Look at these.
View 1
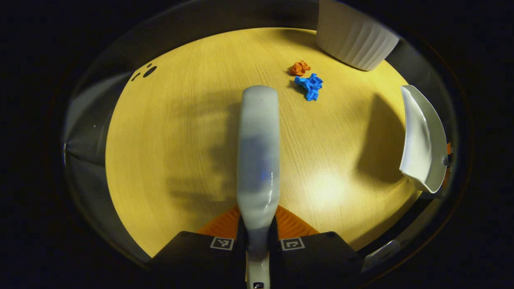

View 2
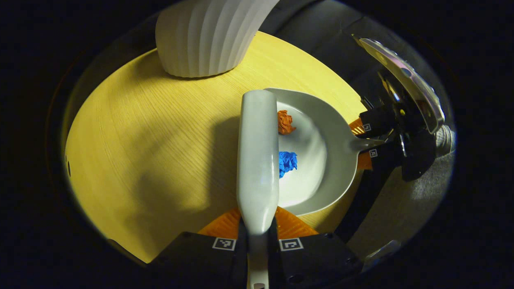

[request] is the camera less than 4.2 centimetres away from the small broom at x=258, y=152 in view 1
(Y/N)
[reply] N
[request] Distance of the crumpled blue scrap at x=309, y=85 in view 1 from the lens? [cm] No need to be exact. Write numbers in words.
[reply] sixteen centimetres
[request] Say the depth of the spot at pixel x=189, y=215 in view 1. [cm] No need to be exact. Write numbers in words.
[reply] fourteen centimetres
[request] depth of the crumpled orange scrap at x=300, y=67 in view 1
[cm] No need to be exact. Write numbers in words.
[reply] sixteen centimetres
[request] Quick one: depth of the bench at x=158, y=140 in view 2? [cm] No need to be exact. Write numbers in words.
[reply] fifteen centimetres
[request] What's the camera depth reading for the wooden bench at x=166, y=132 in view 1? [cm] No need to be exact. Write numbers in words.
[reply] sixteen centimetres
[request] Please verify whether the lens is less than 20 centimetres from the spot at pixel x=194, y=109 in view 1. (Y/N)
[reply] Y
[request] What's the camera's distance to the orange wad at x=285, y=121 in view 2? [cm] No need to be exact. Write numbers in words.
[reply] nineteen centimetres
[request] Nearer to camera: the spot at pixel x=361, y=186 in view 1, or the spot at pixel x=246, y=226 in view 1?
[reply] the spot at pixel x=246, y=226 in view 1
